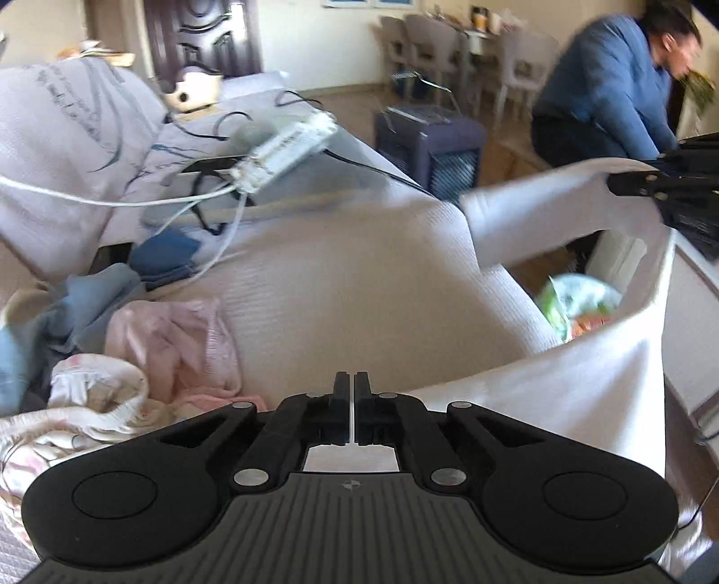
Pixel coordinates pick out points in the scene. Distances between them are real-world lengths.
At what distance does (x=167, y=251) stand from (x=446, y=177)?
72.3 cm

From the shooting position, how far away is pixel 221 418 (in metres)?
0.086

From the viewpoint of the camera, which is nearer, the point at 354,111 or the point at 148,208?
the point at 148,208

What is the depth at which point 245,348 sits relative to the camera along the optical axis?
32.5 centimetres

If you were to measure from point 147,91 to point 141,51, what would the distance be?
67.36 inches

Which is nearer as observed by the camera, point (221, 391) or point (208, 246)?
point (221, 391)

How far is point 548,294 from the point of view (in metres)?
0.506

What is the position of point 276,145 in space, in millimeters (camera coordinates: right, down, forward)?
(-107, -229, 448)

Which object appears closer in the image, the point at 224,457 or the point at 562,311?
the point at 224,457

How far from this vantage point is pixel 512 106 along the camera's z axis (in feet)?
7.312

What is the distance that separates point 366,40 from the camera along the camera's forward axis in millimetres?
2531

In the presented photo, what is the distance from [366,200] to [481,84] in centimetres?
245.5

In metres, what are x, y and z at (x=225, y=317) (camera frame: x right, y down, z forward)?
(-0.135, 0.017, 0.353)

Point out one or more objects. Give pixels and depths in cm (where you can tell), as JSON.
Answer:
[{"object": "dark heater", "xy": [432, 148], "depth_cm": 76.5}, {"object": "beige-covered couch", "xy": [337, 292], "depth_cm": 36.8}, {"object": "blue jacket", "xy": [602, 90]}, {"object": "white power strip", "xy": [288, 148], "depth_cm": 45.1}, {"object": "white garment", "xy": [562, 382]}]

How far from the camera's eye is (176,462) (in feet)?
0.197

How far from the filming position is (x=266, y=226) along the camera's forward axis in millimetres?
485

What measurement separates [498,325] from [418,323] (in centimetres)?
8.8

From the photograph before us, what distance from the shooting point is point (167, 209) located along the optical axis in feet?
1.411
